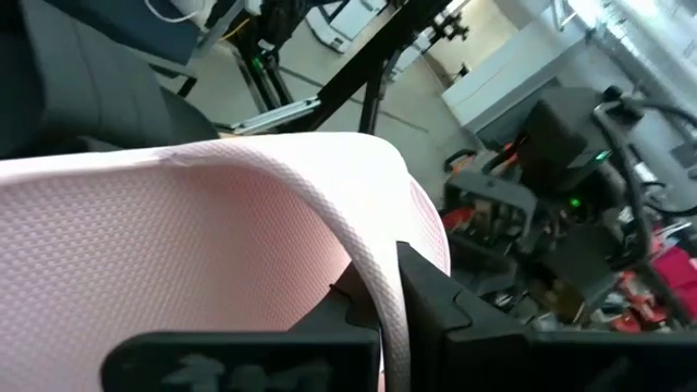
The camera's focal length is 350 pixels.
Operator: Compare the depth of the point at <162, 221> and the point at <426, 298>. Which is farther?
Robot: The point at <162, 221>
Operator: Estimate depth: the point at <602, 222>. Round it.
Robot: Roughly 0.28 m
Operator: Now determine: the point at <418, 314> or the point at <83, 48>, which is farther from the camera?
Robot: The point at <83, 48>
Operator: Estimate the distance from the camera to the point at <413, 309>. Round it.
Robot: Roughly 0.07 m
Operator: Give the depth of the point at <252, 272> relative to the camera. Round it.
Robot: Roughly 0.14 m
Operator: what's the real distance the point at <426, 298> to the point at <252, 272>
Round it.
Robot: Roughly 0.09 m
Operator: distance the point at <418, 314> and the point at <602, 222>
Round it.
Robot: Roughly 0.28 m
